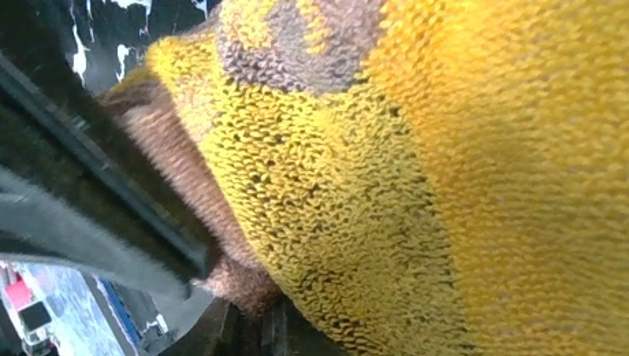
The 3D distance between the spot at (393, 33) and the spot at (460, 22) comes to 1 cm.
The spot at (390, 303) lies at a distance from the spot at (625, 273) of about 4 cm.
The depth offset of the spot at (390, 303) relative to the spot at (525, 193) is 2 cm.
The camera is separated from the spot at (393, 33) by 7 cm.
